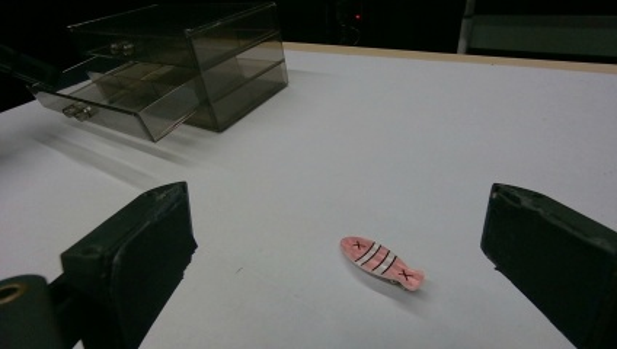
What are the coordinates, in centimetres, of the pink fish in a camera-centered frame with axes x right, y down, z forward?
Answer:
(3.5, 4.7, 19.0)
